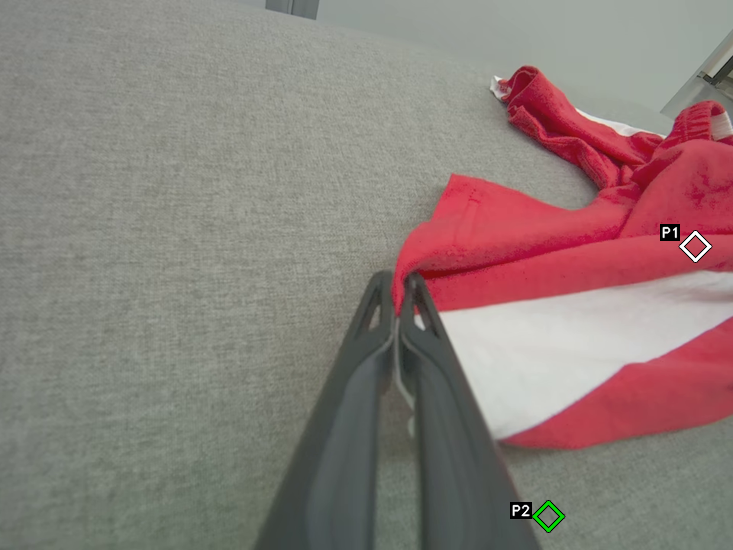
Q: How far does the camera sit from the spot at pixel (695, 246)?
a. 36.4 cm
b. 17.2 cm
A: b
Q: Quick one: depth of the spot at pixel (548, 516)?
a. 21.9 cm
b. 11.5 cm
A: b
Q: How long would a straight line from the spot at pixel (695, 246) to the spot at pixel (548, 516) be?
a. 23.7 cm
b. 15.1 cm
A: b
